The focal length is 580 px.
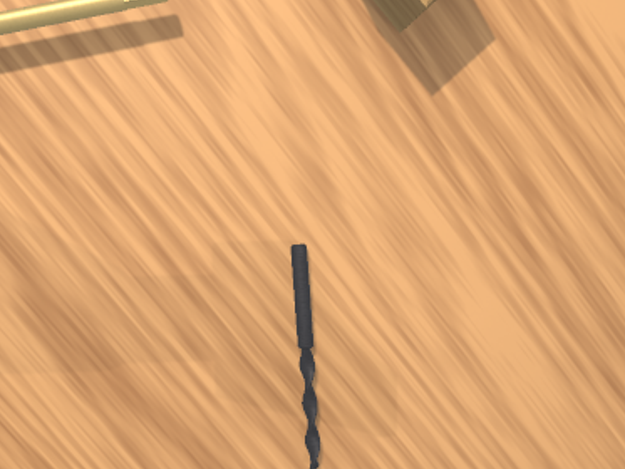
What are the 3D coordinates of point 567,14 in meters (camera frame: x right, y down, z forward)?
(0.064, -0.055, 0.158)

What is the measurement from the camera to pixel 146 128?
14.4cm

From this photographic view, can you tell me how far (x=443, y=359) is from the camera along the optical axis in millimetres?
158

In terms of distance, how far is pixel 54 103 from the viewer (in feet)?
0.462

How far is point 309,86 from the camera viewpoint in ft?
0.491

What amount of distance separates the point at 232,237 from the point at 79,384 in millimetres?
56

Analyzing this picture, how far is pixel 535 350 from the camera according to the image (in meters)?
0.162

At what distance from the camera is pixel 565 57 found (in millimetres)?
159

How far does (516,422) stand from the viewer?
162 millimetres

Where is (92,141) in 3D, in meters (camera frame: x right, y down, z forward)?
(-0.055, -0.023, 0.143)

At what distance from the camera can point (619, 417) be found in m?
0.166

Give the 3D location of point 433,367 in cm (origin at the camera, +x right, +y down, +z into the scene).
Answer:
(3.2, 3.6, 15.8)

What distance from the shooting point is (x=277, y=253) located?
0.151 metres

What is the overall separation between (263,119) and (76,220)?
5.4 cm
